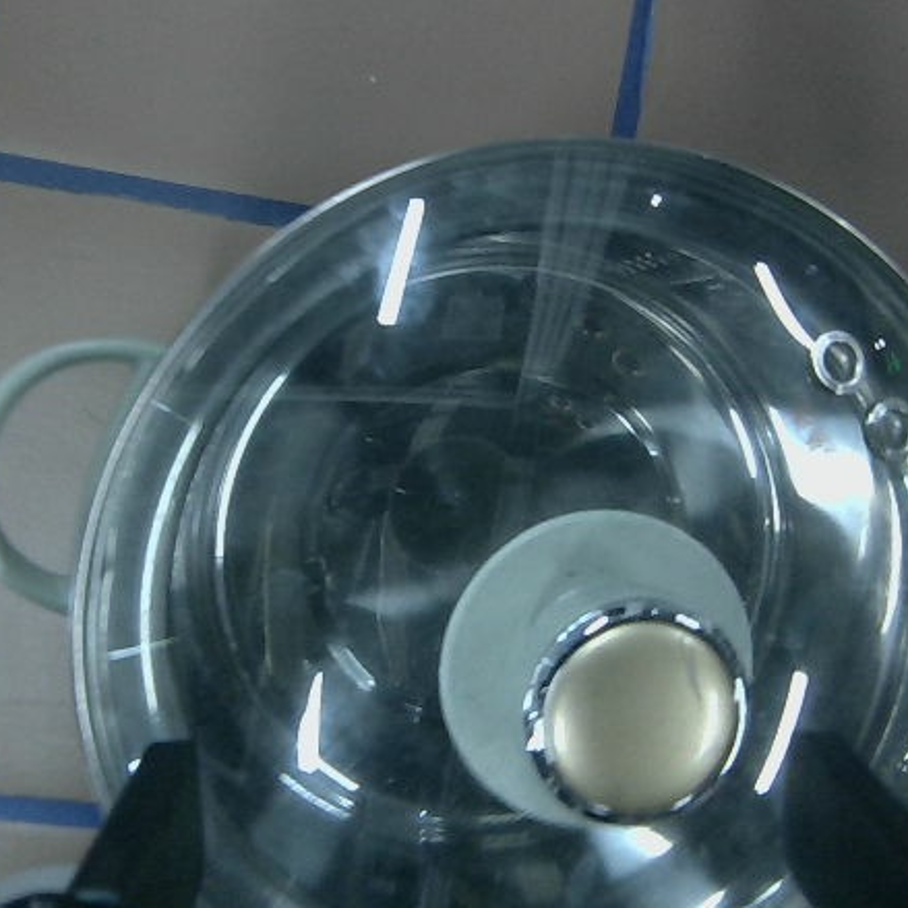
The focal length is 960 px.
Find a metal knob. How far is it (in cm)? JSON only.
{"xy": [638, 712], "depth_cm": 18.5}
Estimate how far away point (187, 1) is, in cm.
34.8
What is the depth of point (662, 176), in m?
0.24
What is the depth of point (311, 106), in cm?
35.5
